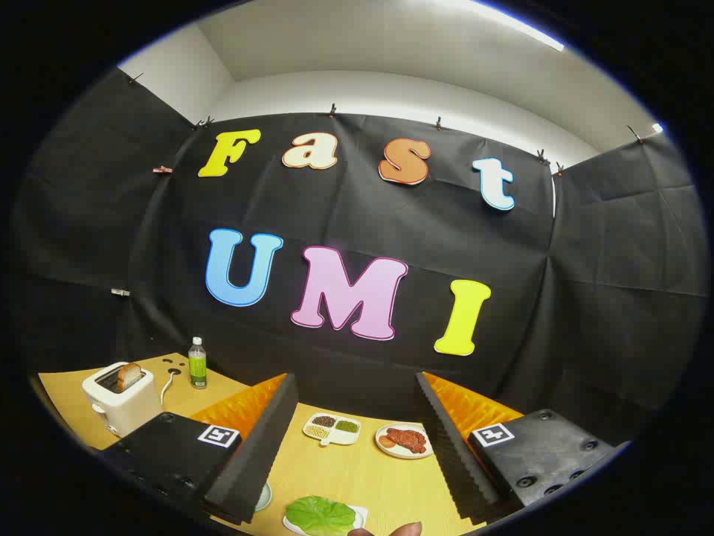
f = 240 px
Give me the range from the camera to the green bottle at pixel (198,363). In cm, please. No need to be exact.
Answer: 61
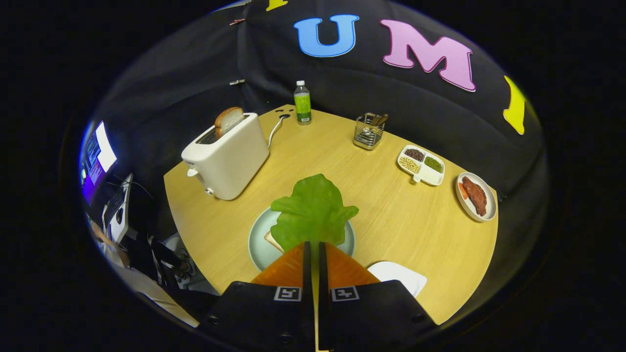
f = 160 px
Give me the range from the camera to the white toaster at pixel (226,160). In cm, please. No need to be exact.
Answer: 30
